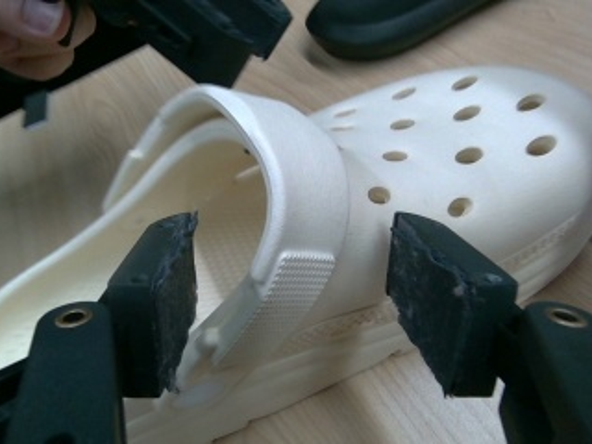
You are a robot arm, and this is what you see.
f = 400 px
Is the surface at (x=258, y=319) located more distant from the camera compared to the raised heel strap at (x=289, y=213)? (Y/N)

Y

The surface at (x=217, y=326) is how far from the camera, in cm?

Around 10.1cm.

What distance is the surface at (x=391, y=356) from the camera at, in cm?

Estimated at 16.2cm.

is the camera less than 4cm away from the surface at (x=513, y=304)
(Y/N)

N

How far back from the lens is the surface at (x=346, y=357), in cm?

I'd say 15.0cm.

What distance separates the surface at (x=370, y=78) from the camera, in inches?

The depth is 10.5in.

